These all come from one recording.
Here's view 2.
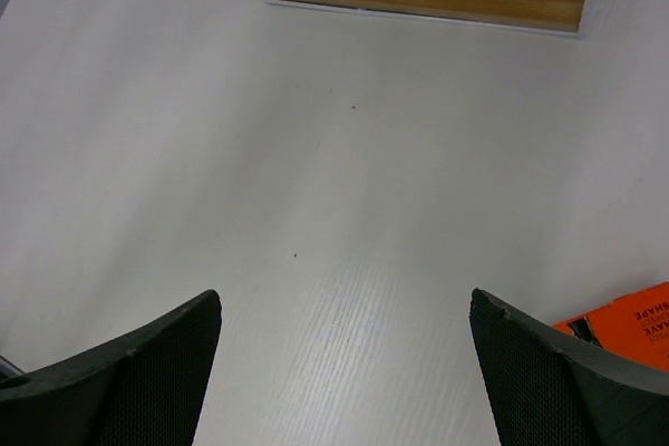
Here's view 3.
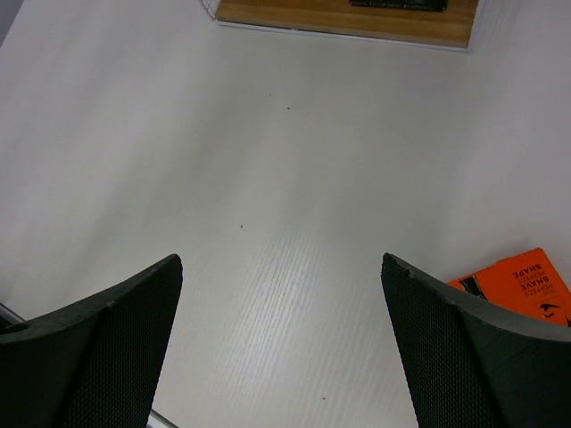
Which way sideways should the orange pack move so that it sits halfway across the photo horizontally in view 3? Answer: left
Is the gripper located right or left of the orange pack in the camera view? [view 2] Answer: left
